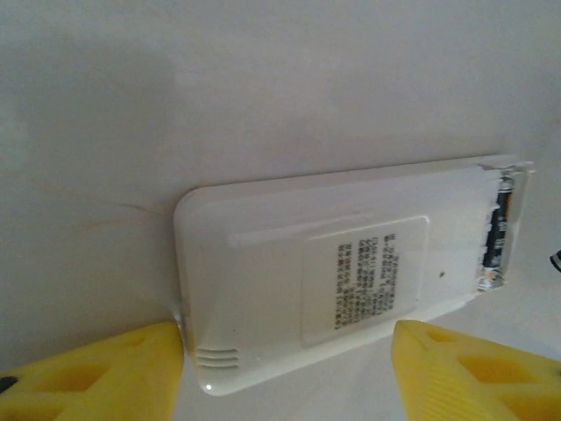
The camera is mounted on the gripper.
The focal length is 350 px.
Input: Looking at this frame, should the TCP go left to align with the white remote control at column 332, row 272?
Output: No
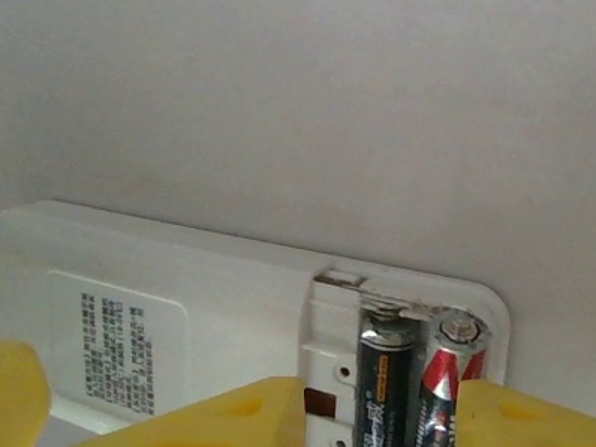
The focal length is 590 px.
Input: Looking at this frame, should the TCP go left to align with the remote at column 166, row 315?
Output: Yes
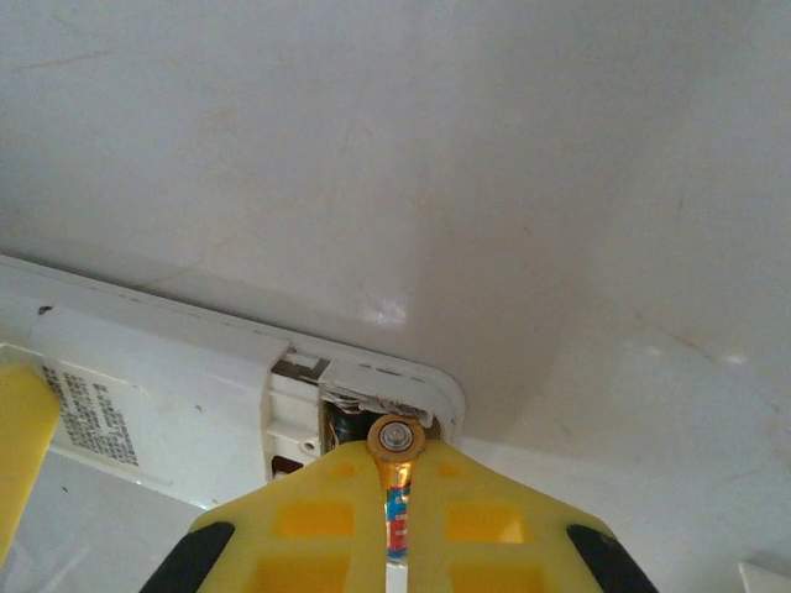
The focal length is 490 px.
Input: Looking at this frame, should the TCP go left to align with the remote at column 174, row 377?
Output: Yes
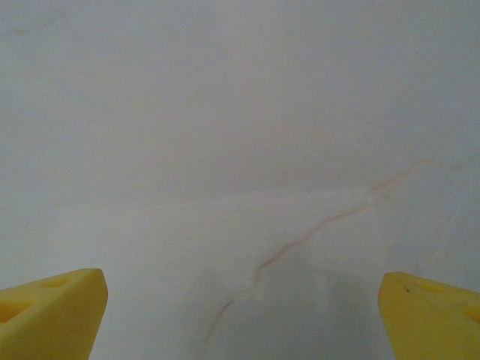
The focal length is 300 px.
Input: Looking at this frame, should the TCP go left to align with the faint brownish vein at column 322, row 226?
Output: No
